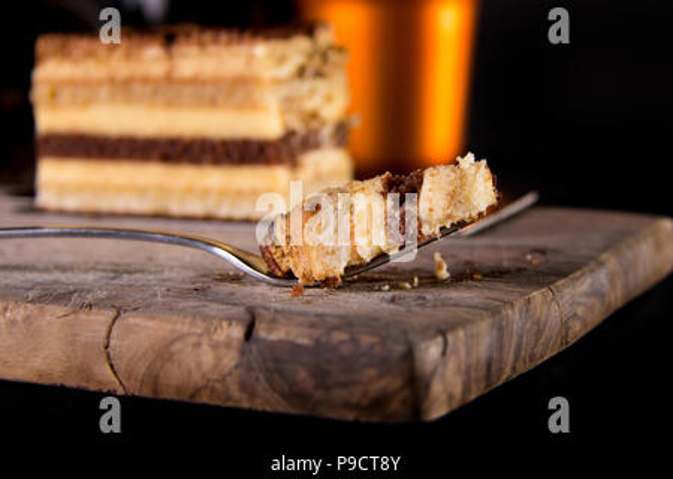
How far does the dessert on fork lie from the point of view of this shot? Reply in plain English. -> In camera coordinates, the dessert on fork has a depth of 286 mm.
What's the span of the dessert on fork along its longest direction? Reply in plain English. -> End to end, the dessert on fork spans about 48 mm.
